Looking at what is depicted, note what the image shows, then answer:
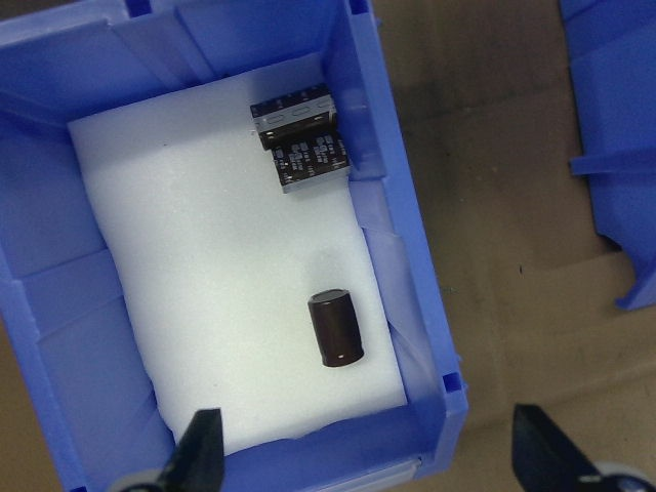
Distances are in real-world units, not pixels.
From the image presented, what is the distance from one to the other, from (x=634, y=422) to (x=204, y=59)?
0.44 m

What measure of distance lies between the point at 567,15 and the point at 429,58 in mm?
107

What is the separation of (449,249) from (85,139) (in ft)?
0.91

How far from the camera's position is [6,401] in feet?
1.17

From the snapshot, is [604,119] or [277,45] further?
[604,119]

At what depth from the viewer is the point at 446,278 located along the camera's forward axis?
374mm

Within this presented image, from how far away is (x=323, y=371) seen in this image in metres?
0.36

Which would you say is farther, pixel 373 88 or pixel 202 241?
pixel 202 241

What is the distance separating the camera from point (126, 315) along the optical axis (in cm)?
33.9

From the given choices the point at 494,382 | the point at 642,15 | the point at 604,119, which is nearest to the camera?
the point at 642,15

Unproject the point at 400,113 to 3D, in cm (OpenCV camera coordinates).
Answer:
(5.1, -10.0, 35.8)

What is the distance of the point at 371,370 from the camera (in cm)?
36.5

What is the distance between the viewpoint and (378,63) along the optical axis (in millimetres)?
216

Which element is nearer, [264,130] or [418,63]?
[264,130]

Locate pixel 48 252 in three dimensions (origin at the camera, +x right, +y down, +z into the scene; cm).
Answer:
(-16.1, 0.4, 26.8)

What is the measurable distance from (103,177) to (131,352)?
0.406ft

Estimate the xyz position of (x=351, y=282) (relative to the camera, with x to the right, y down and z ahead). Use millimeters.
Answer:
(14, 28, 357)

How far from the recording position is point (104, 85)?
0.28 meters

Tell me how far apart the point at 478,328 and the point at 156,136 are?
0.929 ft

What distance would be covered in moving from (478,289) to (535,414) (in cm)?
24.8

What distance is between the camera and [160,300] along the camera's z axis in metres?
0.34

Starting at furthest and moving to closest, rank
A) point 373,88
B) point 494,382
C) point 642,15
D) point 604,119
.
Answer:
point 494,382 > point 604,119 > point 642,15 > point 373,88

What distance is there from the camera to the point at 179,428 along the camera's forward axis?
35.5 centimetres
